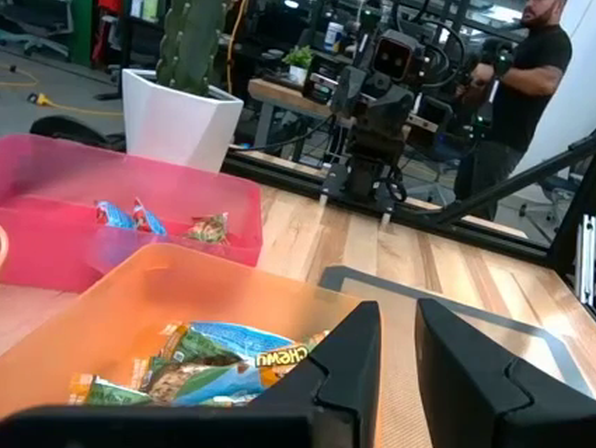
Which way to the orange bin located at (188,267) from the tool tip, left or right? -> Should be left.
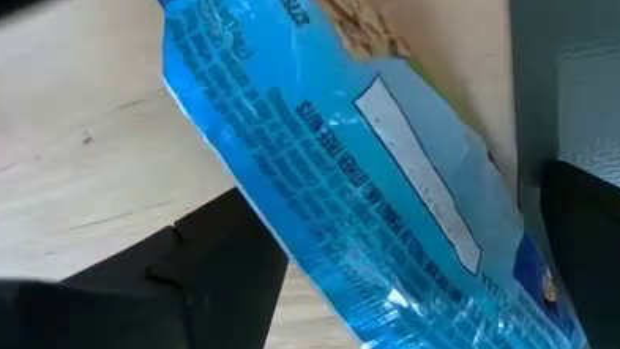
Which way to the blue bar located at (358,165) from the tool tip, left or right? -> Should be left.
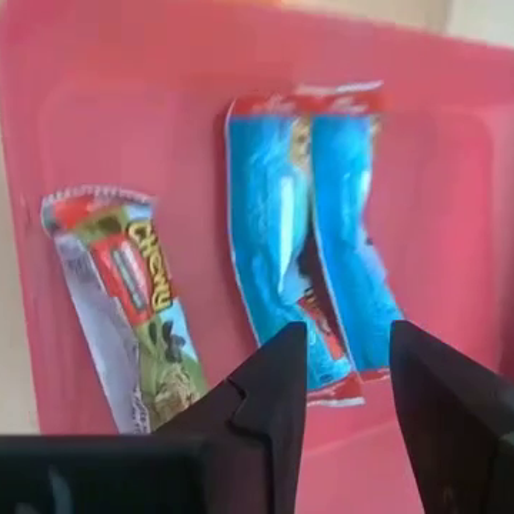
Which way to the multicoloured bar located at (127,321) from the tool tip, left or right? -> Should be left.
